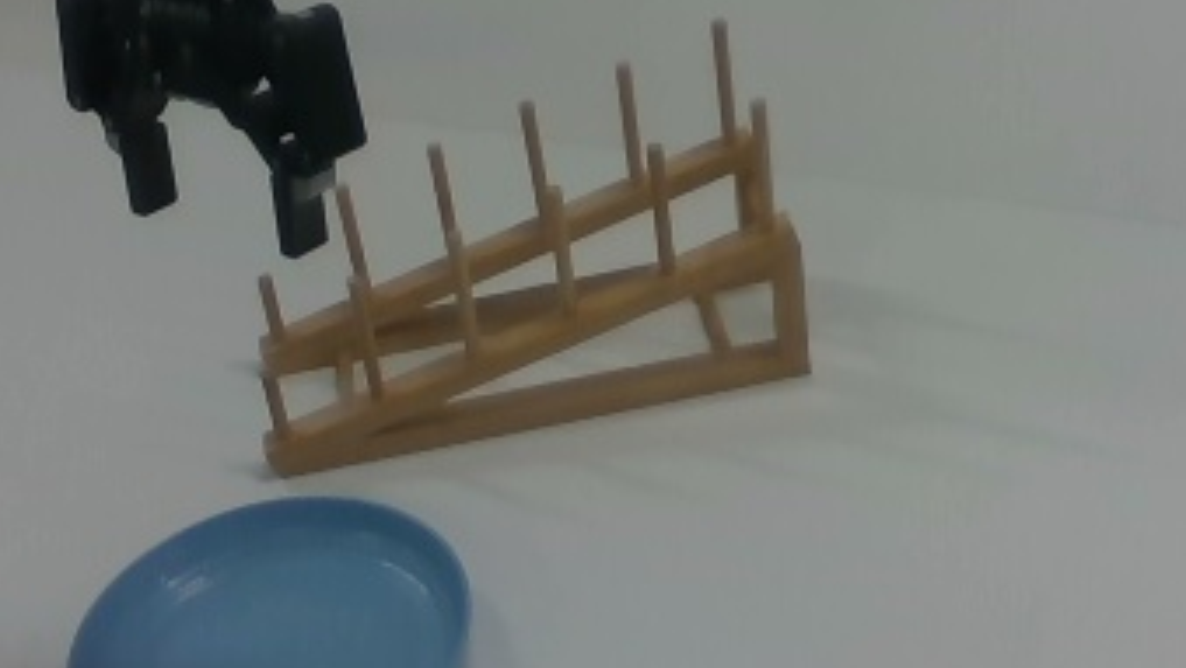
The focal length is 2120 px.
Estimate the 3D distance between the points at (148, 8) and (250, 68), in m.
0.053
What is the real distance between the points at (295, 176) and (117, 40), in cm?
11.9
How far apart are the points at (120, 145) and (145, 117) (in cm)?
1.6
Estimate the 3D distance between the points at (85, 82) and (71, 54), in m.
0.013
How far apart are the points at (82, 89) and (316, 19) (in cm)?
13.9
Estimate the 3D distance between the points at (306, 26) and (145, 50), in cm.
8.0
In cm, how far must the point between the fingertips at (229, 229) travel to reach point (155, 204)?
4.4
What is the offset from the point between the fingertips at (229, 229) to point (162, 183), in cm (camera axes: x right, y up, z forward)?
-3.2, 2.0, 2.4
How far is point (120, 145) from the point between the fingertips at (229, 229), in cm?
5.9
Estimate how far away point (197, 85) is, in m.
0.848
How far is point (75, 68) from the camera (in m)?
0.894
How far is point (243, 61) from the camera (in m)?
0.827
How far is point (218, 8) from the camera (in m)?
0.822
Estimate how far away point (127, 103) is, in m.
0.872
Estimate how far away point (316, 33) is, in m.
0.810
